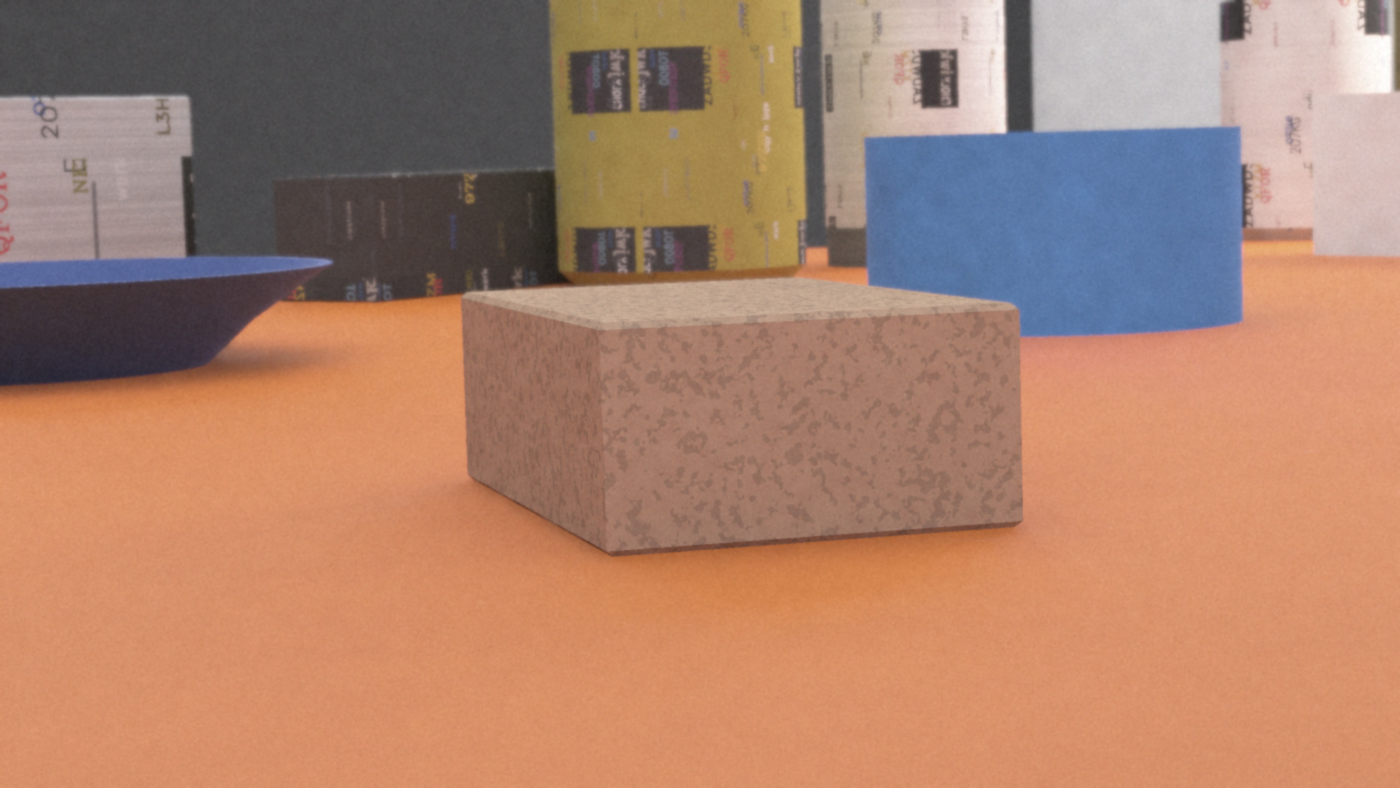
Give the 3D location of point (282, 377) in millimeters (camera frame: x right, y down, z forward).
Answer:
(-90, -4, 568)

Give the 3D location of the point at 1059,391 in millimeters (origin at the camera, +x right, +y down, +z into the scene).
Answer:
(66, 0, 486)

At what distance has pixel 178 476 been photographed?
1.295ft

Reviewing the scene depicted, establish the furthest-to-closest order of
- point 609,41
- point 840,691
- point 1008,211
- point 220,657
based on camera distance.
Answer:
point 609,41
point 1008,211
point 220,657
point 840,691

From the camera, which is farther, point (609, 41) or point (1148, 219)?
point (609, 41)

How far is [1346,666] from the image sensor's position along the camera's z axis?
0.23 meters

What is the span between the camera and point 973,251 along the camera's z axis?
62.4 centimetres

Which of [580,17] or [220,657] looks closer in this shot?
[220,657]

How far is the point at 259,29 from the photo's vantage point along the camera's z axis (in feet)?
7.05

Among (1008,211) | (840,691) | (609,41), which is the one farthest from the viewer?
(609,41)

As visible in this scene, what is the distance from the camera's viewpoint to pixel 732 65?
2.848 feet

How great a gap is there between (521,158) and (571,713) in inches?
76.95

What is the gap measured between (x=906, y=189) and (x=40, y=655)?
1.330 feet

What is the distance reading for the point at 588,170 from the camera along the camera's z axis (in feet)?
2.89

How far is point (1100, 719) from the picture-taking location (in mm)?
212

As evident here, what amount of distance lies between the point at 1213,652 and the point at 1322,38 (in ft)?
2.93

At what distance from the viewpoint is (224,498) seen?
0.37 m

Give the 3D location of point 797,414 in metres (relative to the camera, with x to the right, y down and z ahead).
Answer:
(0.011, 0.002, 0.308)

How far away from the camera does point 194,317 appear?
574 millimetres

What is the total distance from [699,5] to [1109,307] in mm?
283

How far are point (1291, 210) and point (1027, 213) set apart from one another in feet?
1.68

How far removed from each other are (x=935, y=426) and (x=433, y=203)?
0.57 metres
